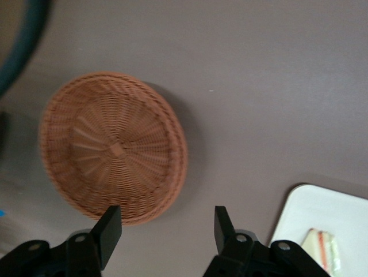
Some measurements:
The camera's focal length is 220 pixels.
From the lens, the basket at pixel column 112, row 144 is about 0.45 meters away.
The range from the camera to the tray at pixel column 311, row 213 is 0.42 meters.
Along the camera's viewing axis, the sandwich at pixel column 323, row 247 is 0.42 meters out.
